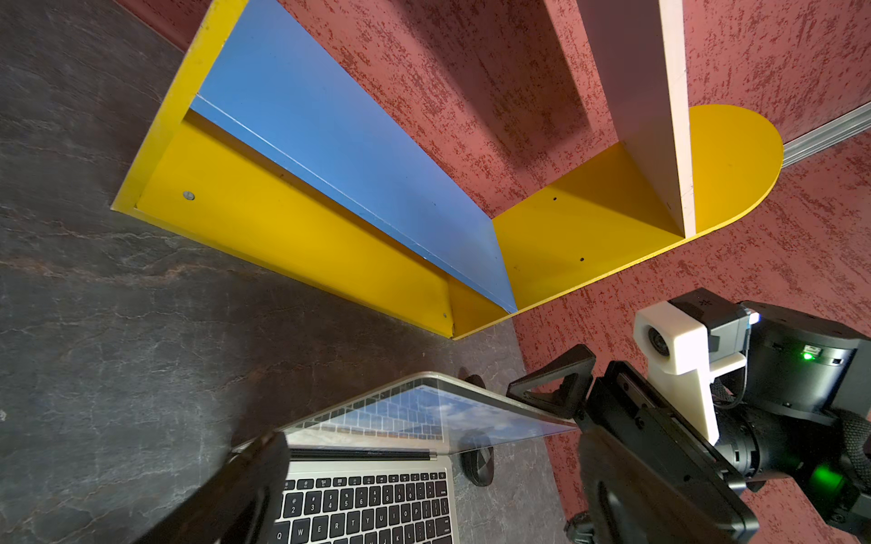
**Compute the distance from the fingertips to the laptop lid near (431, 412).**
12.9 cm

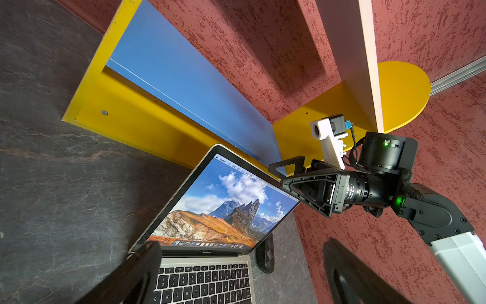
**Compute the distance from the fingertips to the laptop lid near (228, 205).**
20.5 cm

